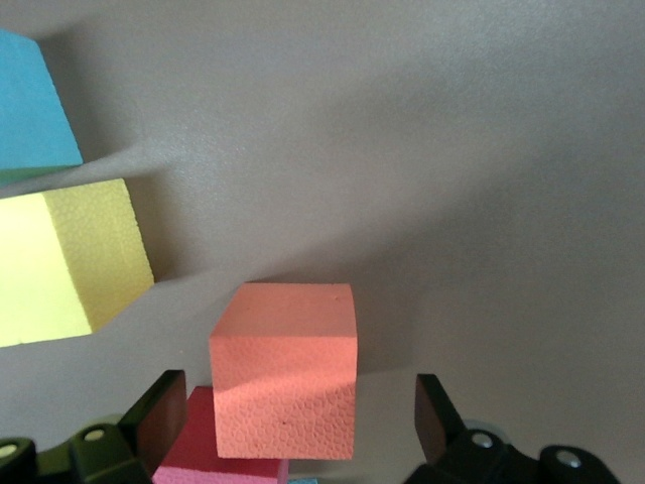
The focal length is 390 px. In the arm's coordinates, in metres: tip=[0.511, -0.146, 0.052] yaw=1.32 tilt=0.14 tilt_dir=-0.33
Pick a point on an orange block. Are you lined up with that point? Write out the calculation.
Orange block: at (285, 371)
Going straight down, the gripper lands at: (301, 394)
Error right in the picture ≈ -0.006 m
Error up in the picture ≈ 0.012 m
Picture right, in the arm's axes = (cos(yaw), sin(yaw)) = (cos(1.32), sin(1.32)) = (0.248, 0.969)
Picture up, in the arm's axes = (-sin(yaw), cos(yaw)) = (-0.969, 0.248)
Move = error right × picture right + error up × picture up = -0.006 × (0.248, 0.969) + 0.012 × (-0.969, 0.248) = (-0.013, -0.003) m
Goal = tip + move = (0.511, -0.146) + (-0.013, -0.003) = (0.498, -0.149) m
Length of the move = √((-0.013)² + (-0.003)²) = 0.013 m
Lined up (within 0.02 m)? 0.013 < 0.02, so yes
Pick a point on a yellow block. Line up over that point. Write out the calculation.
Yellow block: at (66, 262)
Going straight down, the gripper lands at: (301, 394)
Error right in the picture ≈ -0.091 m
Error up in the picture ≈ 0.059 m
Picture right, in the arm's axes = (cos(yaw), sin(yaw)) = (cos(1.32), sin(1.32)) = (0.248, 0.969)
Picture up, in the arm's axes = (-sin(yaw), cos(yaw)) = (-0.969, 0.248)
Move = error right × picture right + error up × picture up = -0.091 × (0.248, 0.969) + 0.059 × (-0.969, 0.248) = (-0.080, -0.074) m
Goal = tip + move = (0.511, -0.146) + (-0.080, -0.074) = (0.431, -0.220) m
Length of the move = √((-0.080)² + (-0.074)²) = 0.109 m
Lined up before the move (within 0.02 m)? 0.109 ≥ 0.02, so no
